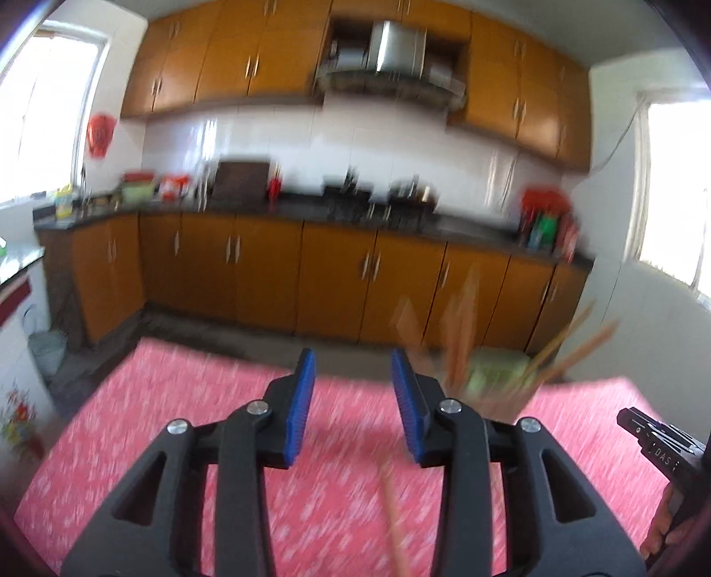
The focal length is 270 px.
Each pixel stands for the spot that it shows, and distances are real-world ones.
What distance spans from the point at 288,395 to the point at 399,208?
1606 mm

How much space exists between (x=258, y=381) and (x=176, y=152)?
88.66 inches

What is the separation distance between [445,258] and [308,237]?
734mm

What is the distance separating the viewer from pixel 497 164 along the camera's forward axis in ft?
5.648

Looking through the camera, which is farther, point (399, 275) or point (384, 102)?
point (384, 102)

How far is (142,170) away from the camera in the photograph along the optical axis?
5.693ft

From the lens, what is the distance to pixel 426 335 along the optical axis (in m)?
1.582

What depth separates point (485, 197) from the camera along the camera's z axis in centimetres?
181.8

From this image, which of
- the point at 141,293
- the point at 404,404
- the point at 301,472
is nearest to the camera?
the point at 404,404

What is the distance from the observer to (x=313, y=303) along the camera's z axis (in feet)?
4.962

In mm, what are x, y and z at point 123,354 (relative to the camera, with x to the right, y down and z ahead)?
(-1347, 379, 1137)

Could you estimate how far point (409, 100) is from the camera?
1520 millimetres

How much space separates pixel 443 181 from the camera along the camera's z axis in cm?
178.9

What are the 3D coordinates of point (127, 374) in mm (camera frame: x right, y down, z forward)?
(-382, 143, 327)

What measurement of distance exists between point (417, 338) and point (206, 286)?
1.312 metres

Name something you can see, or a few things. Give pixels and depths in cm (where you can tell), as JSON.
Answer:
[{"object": "pale green utensil holder", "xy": [497, 377], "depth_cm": 29.9}, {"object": "red-clothed worktop", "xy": [177, 412]}]

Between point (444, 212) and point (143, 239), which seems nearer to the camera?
point (143, 239)

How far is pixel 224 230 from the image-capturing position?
1362mm
